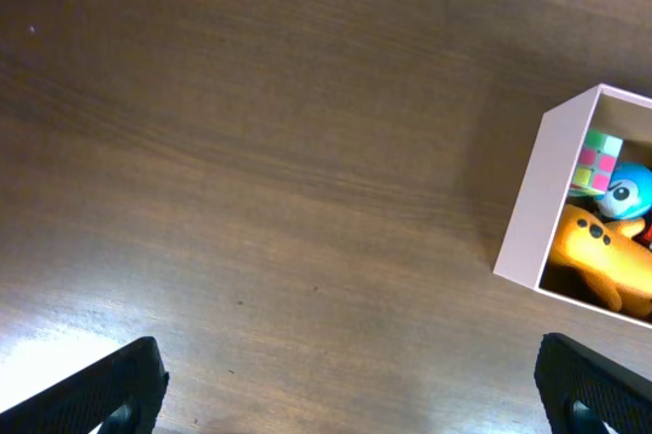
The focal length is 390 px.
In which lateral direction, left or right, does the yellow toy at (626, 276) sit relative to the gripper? From what I can see, right.
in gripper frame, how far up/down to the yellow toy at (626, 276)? The gripper should go 13.8cm down.
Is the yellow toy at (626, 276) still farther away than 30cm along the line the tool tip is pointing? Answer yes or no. No
